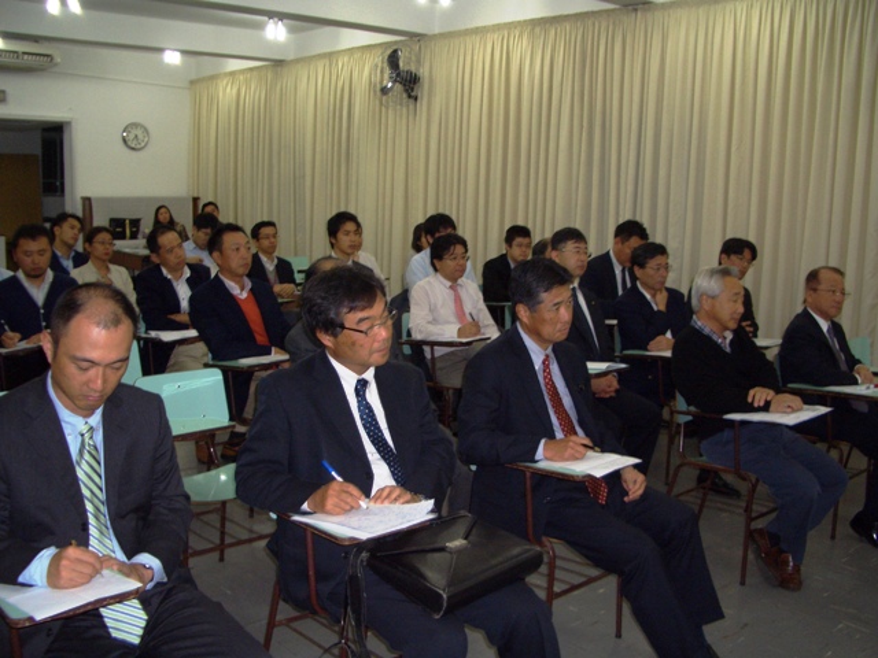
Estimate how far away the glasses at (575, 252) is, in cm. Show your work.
Edges: (559, 253), (589, 253)
Actual size ~ 14.5 cm
Apparent size = 589 - 559 = 30 px
Focal length ~ 890 px
Distance = focal length * actual size / apparent size = 890 * 14.5 / 30 = 430.2 cm
